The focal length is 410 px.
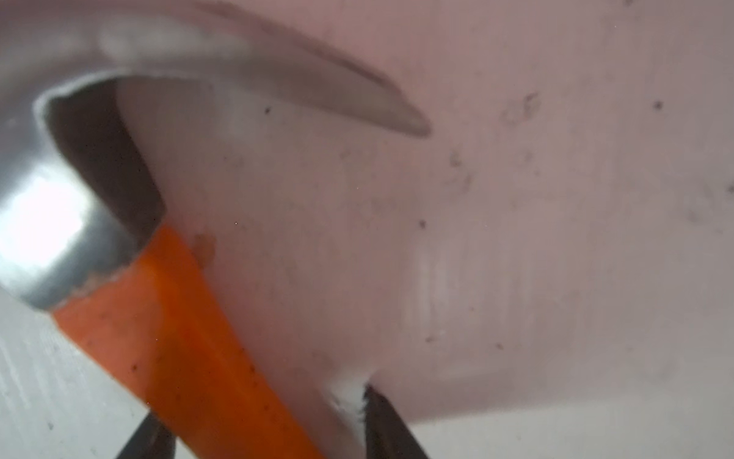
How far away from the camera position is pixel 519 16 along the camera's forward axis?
71mm

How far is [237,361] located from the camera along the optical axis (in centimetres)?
8.6

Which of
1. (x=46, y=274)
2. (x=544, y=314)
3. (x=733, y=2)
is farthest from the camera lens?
(x=544, y=314)

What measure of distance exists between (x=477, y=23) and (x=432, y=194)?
0.029 metres

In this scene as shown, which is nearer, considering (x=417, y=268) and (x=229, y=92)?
(x=229, y=92)

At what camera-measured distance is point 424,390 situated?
10.4 cm

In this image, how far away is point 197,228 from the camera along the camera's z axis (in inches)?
3.08

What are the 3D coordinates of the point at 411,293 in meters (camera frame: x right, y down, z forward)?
(0.008, 0.012, 0.092)

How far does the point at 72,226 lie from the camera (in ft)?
0.179

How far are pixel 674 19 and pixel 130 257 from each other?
9.5cm

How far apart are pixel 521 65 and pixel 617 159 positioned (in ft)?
0.083

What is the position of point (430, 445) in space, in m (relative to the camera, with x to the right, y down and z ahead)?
(0.014, 0.049, 0.112)

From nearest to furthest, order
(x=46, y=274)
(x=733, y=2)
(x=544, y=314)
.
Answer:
(x=46, y=274)
(x=733, y=2)
(x=544, y=314)

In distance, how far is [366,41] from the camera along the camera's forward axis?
0.225 feet

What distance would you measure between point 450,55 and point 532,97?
0.016m

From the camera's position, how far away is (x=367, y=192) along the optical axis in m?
0.081

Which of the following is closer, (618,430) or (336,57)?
(336,57)

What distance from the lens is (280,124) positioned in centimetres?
7.2

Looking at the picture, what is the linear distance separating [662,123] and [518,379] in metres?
0.056

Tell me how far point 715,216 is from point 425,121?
0.190ft

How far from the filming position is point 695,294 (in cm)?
10.1

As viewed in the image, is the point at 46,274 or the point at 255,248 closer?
the point at 46,274

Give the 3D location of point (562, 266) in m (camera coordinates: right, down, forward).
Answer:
(0.037, 0.006, 0.094)
